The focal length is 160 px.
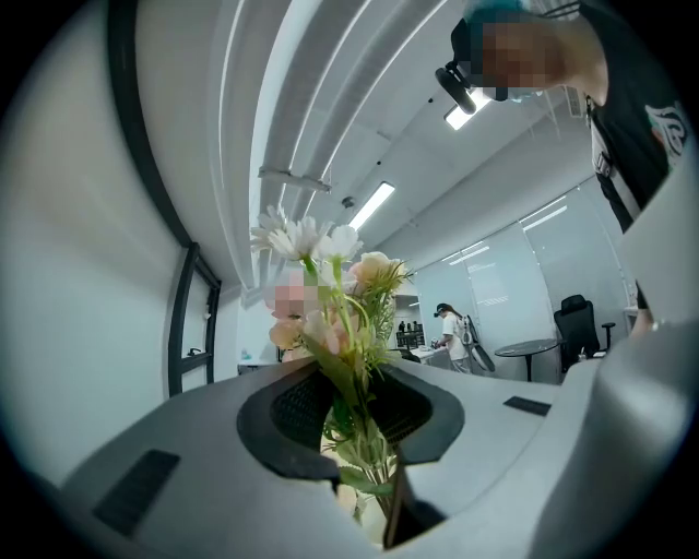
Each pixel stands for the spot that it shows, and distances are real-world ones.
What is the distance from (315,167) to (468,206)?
9.683ft

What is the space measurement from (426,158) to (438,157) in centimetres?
20.0

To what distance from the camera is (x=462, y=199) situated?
254.7cm

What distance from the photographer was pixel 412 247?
3669 mm

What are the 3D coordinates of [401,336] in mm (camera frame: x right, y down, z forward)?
(1375, 1607, 3969)

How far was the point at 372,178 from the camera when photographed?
2433 mm

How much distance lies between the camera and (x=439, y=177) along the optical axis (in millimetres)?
2402

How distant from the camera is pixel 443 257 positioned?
2.938 metres

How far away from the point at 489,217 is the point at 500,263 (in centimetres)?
78.4

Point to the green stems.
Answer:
(366, 460)

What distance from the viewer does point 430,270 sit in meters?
3.245

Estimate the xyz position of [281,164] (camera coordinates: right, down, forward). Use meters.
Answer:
(-0.361, -0.598, 0.756)

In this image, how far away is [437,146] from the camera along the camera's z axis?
1.866m

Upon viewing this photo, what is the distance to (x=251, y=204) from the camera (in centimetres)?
107.4

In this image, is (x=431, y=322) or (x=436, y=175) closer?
(x=436, y=175)

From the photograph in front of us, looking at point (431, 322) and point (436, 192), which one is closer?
point (436, 192)

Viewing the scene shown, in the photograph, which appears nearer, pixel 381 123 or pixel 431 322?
pixel 381 123

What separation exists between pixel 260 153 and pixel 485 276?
3250mm
